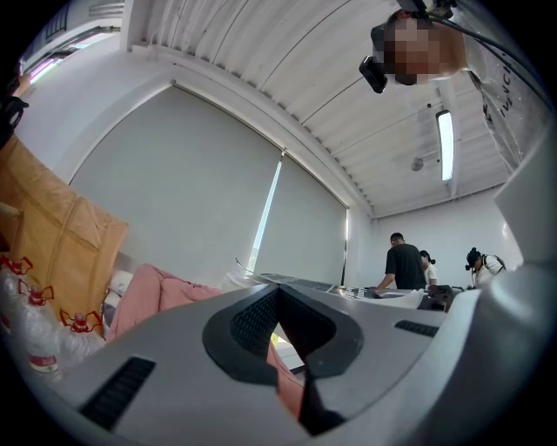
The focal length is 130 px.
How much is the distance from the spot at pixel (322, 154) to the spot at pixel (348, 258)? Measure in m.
Roughly 1.79 meters

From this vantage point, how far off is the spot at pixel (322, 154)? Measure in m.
Roughly 1.75 meters

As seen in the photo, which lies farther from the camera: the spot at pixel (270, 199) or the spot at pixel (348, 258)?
The spot at pixel (348, 258)

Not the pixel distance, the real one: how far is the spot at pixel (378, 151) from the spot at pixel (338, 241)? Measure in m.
Roughly 1.59 meters

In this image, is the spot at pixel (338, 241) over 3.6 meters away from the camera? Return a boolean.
False

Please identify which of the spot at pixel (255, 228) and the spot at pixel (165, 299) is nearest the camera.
The spot at pixel (165, 299)

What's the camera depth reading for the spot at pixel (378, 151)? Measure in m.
Roughly 1.58 meters

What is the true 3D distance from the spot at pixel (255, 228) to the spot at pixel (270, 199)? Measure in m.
Roughly 0.36 meters

